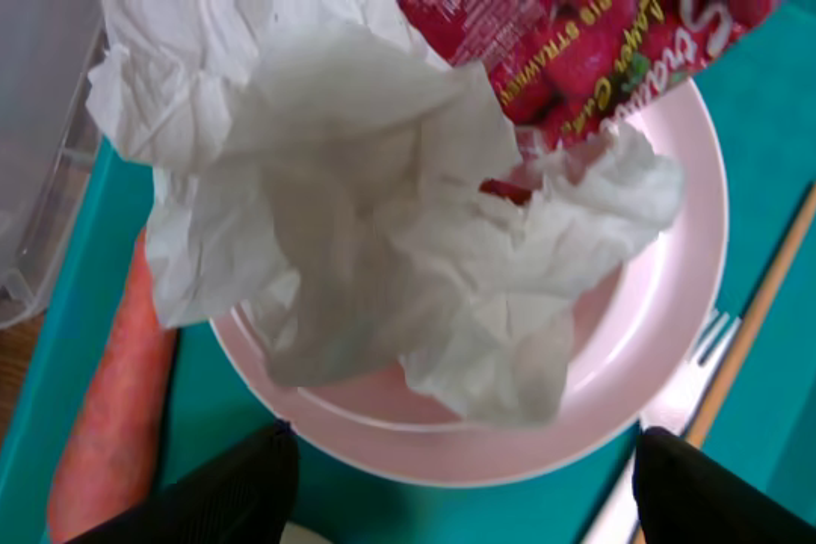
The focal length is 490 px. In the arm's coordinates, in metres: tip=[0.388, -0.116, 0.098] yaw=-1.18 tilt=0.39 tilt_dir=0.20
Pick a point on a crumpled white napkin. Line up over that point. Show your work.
Crumpled white napkin: pixel (392, 257)
Spot straight below the gripper: (456, 403)
Offset right in the image ≈ -0.014 m
Offset up in the image ≈ 0.036 m
Image right, in the arm's axes = (cos(yaw), sin(yaw)) = (cos(-1.18), sin(-1.18)) = (0.381, -0.925)
Image up, in the arm's axes = (-sin(yaw), cos(yaw)) = (0.925, 0.381)
Move = offset right * image right + offset up * image up = -0.014 * (0.381, -0.925) + 0.036 * (0.925, 0.381) = (0.028, 0.027) m
Target = tip + move = (0.388, -0.116) + (0.028, 0.027) = (0.416, -0.089) m
Length of the move = sqrt(0.028^2 + 0.027^2) = 0.039 m
Lined up before the move (within 0.02 m)? 0.039 >= 0.02, so no
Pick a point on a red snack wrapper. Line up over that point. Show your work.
Red snack wrapper: pixel (588, 52)
Spot straight below the gripper: (456, 403)
Offset right in the image ≈ 0.031 m
Offset up in the image ≈ 0.085 m
Image right, in the arm's axes = (cos(yaw), sin(yaw)) = (cos(-1.18), sin(-1.18)) = (0.381, -0.925)
Image up, in the arm's axes = (-sin(yaw), cos(yaw)) = (0.925, 0.381)
Move = offset right * image right + offset up * image up = 0.031 * (0.381, -0.925) + 0.085 * (0.925, 0.381) = (0.090, 0.004) m
Target = tip + move = (0.388, -0.116) + (0.090, 0.004) = (0.478, -0.112) m
Length of the move = sqrt(0.090^2 + 0.004^2) = 0.090 m
Lined up before the move (within 0.02 m)? 0.090 >= 0.02, so no
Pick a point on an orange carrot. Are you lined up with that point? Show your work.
Orange carrot: pixel (112, 408)
Spot straight below the gripper: (456, 403)
Offset right in the image ≈ -0.115 m
Offset up in the image ≈ -0.020 m
Image right, in the arm's axes = (cos(yaw), sin(yaw)) = (cos(-1.18), sin(-1.18)) = (0.381, -0.925)
Image up, in the arm's axes = (-sin(yaw), cos(yaw)) = (0.925, 0.381)
Move = offset right * image right + offset up * image up = -0.115 * (0.381, -0.925) + (-0.020) * (0.925, 0.381) = (-0.062, 0.099) m
Target = tip + move = (0.388, -0.116) + (-0.062, 0.099) = (0.326, -0.017) m
Length of the move = sqrt((-0.062)^2 + 0.099^2) = 0.117 m
Lined up (within 0.02 m)? 0.117 >= 0.02, so no
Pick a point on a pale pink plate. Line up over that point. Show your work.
Pale pink plate: pixel (649, 302)
Spot straight below the gripper: (456, 403)
Offset right in the image ≈ 0.074 m
Offset up in the image ≈ 0.017 m
Image right, in the arm's axes = (cos(yaw), sin(yaw)) = (cos(-1.18), sin(-1.18)) = (0.381, -0.925)
Image up, in the arm's axes = (-sin(yaw), cos(yaw)) = (0.925, 0.381)
Move = offset right * image right + offset up * image up = 0.074 * (0.381, -0.925) + 0.017 * (0.925, 0.381) = (0.044, -0.062) m
Target = tip + move = (0.388, -0.116) + (0.044, -0.062) = (0.432, -0.178) m
Length of the move = sqrt(0.044^2 + (-0.062)^2) = 0.076 m
Lined up before the move (within 0.02 m)? 0.076 >= 0.02, so no
